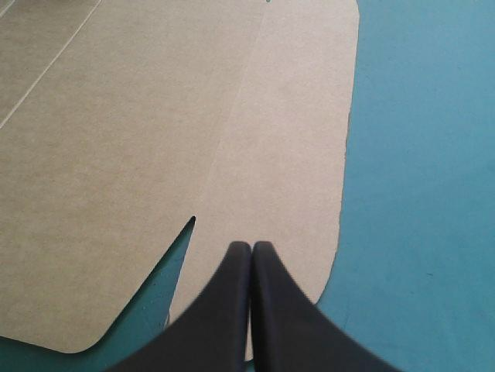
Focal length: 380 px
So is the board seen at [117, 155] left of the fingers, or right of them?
left

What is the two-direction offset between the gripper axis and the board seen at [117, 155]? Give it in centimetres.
left by 10.0 centimetres; down by 2.1 centimetres

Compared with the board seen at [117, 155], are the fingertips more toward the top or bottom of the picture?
bottom

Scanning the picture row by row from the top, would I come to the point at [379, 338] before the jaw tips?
no

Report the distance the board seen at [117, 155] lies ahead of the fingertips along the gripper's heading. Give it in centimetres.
approx. 17.2 centimetres

